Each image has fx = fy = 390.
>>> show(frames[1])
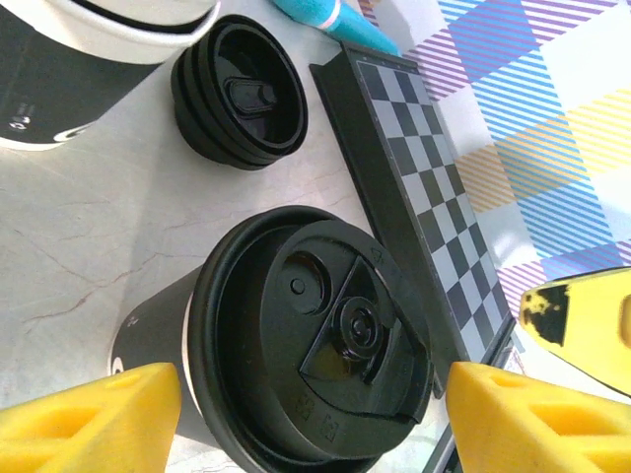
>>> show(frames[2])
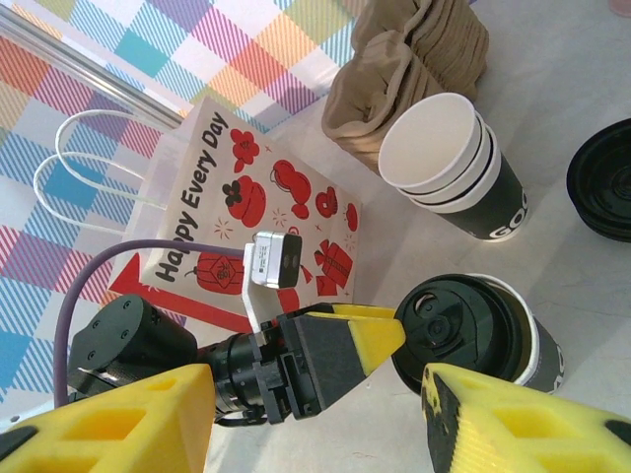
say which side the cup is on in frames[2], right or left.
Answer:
Right
